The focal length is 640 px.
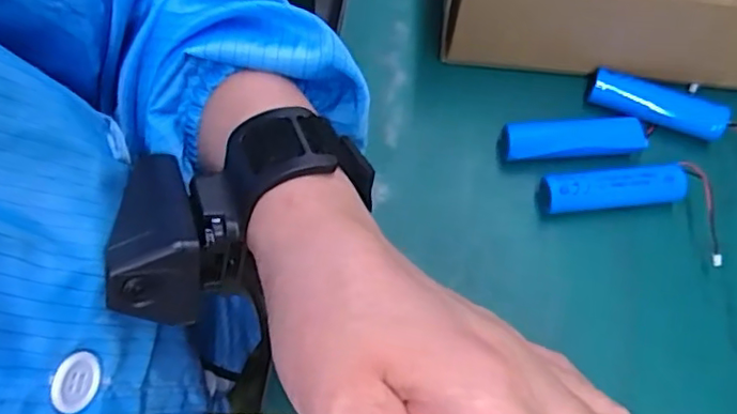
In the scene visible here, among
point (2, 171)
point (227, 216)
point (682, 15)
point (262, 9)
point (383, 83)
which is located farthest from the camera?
point (383, 83)

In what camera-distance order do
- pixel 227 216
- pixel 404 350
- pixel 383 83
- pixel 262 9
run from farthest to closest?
pixel 383 83 > pixel 262 9 > pixel 227 216 > pixel 404 350

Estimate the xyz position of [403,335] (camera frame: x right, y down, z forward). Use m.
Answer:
(0.010, 0.035, 0.177)

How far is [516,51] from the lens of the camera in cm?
33.0

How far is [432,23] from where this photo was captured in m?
0.352

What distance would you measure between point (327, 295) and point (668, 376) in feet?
0.608

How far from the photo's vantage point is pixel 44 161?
0.211m

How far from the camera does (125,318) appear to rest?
23.3 centimetres

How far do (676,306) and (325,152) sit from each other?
19.1cm

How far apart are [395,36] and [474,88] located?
0.169ft

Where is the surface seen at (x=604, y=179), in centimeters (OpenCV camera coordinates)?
(11.2, -1.3, 30.3)

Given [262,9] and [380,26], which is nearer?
[262,9]

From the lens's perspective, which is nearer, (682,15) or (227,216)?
(227,216)

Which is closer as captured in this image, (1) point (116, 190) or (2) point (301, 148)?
(2) point (301, 148)

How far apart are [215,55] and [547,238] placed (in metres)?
0.177

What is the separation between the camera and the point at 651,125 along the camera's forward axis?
0.328 m

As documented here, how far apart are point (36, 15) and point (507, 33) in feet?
0.686

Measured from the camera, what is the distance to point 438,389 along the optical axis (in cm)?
17.0

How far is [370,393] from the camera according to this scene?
17.5 centimetres

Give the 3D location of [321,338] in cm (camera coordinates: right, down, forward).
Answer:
(-1.3, 3.7, 18.1)

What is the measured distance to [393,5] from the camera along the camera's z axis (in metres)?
0.357

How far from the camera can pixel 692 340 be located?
296 millimetres
